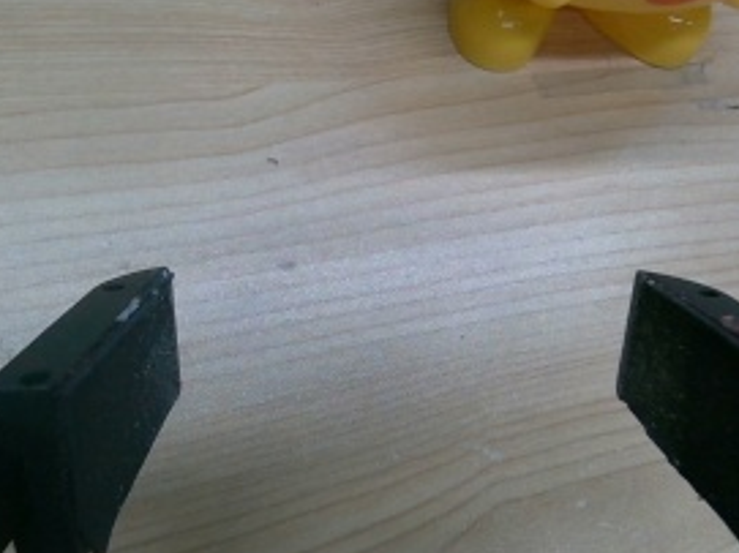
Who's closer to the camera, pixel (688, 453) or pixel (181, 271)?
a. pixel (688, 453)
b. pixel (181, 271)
a. pixel (688, 453)
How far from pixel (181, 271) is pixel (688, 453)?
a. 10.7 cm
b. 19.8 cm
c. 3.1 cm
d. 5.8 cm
a. 10.7 cm
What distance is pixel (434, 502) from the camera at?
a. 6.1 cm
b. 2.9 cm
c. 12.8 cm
c. 12.8 cm
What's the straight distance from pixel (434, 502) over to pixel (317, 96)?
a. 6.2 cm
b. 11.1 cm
b. 11.1 cm
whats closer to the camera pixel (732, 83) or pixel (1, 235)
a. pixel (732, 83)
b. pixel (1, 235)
b. pixel (1, 235)
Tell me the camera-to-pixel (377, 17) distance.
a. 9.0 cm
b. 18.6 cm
b. 18.6 cm
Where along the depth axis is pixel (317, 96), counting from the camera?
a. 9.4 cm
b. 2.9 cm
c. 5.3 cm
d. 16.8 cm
d. 16.8 cm
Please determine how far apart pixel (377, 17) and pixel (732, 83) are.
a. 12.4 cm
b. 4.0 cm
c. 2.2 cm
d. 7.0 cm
a. 12.4 cm
